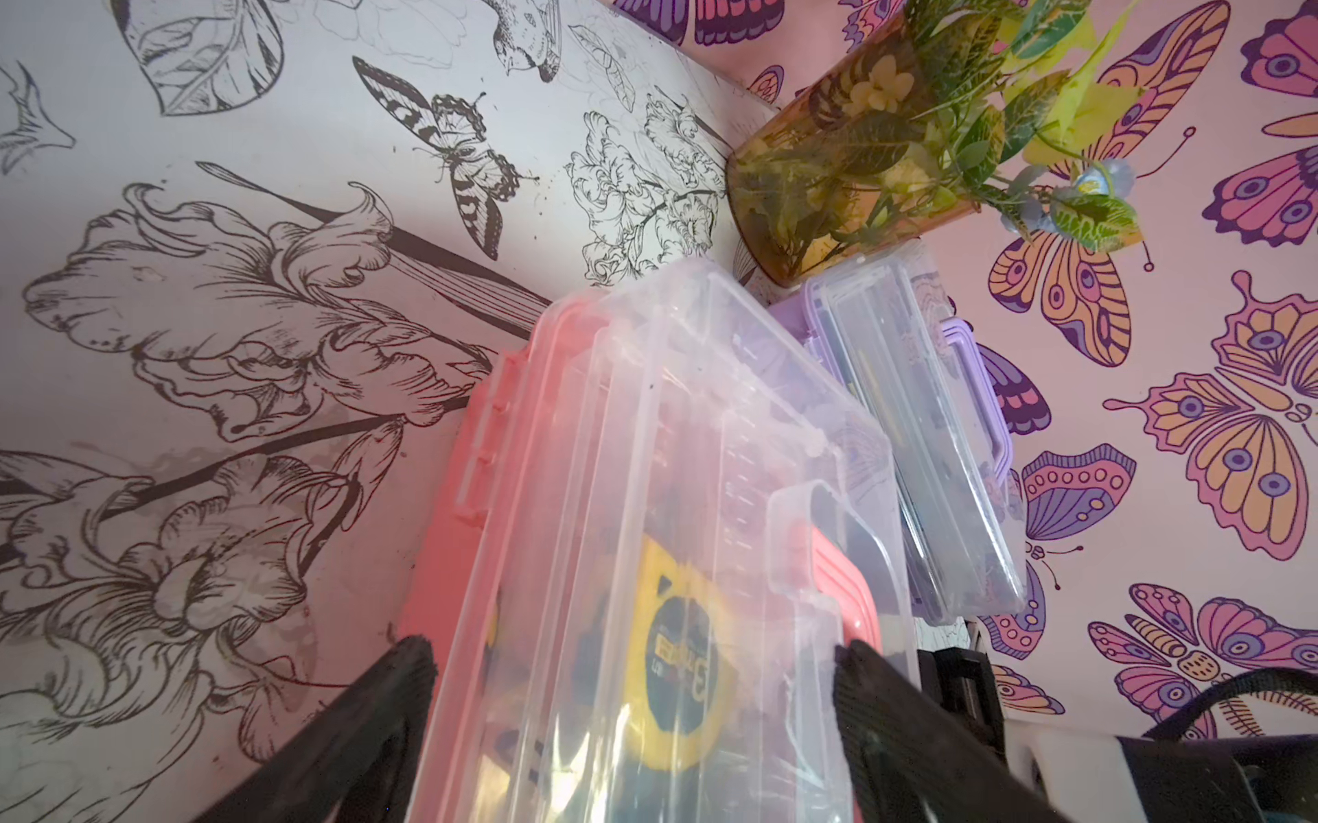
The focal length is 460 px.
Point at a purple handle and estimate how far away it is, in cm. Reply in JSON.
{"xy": [958, 335], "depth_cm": 36.1}
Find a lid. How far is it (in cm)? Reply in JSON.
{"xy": [917, 378], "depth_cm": 31.7}
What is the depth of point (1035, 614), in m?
0.607
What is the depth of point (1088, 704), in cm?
58.6
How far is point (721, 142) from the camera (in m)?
0.451
